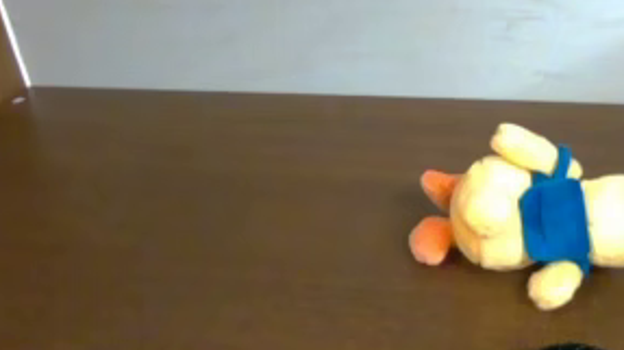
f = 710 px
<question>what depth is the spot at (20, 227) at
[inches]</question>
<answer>20.3 inches</answer>
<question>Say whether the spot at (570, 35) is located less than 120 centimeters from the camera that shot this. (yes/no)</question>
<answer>yes</answer>
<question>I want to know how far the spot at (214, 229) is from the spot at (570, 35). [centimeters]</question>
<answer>31.8 centimeters</answer>
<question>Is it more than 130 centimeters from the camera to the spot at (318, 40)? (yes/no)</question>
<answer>no</answer>
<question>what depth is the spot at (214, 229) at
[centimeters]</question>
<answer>47.9 centimeters</answer>
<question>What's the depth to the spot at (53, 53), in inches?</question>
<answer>29.1 inches</answer>
